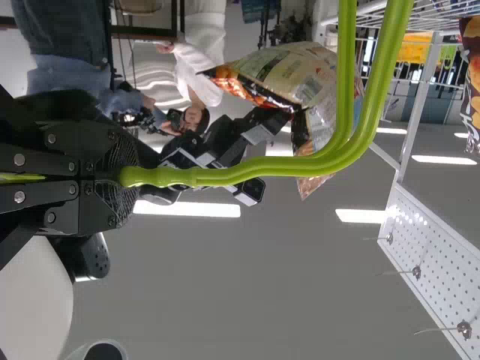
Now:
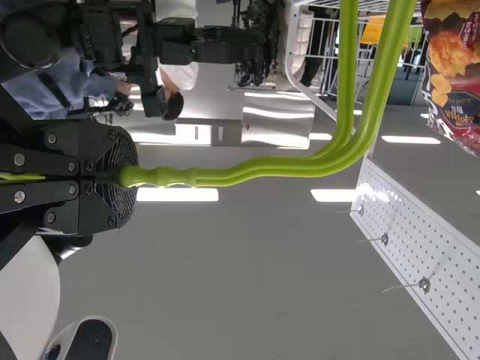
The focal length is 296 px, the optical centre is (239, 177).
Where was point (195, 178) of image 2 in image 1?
moved
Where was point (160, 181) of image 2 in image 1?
moved
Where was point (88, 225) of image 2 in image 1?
on the gripper
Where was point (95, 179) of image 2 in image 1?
on the gripper
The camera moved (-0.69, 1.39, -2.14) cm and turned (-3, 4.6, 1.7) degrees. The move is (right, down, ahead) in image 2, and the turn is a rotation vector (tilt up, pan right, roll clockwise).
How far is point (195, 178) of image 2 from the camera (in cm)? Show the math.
Same point in image 1: it moved, so can't triangulate
Depth by eye ≈ 16.3 cm
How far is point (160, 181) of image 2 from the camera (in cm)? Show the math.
Same point in image 1: it moved, so can't triangulate
Depth by eye ≈ 16.0 cm
